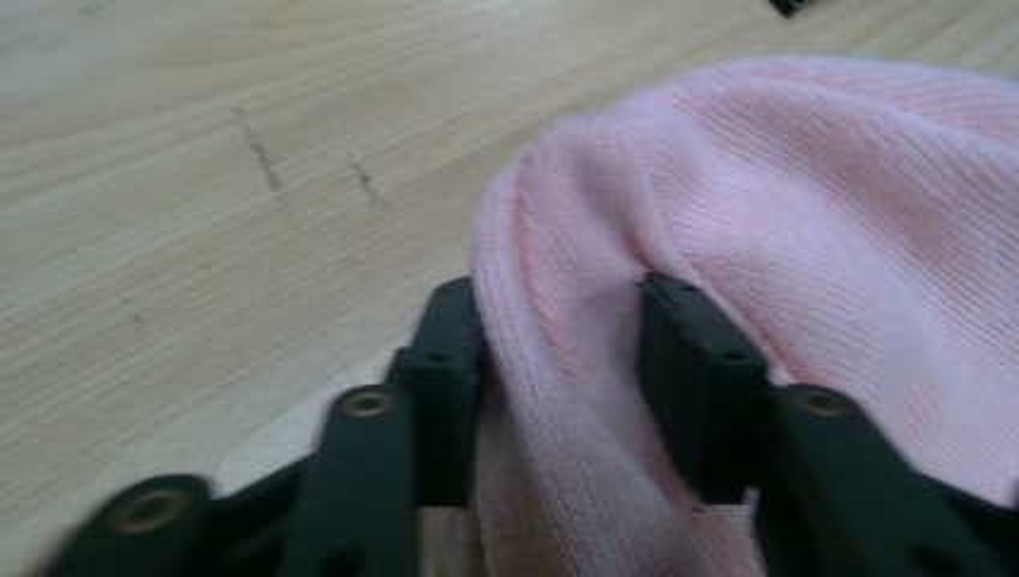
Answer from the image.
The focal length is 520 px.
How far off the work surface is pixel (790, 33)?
0.0 centimeters
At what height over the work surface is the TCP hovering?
1.5 centimeters
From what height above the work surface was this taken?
12.4 centimeters
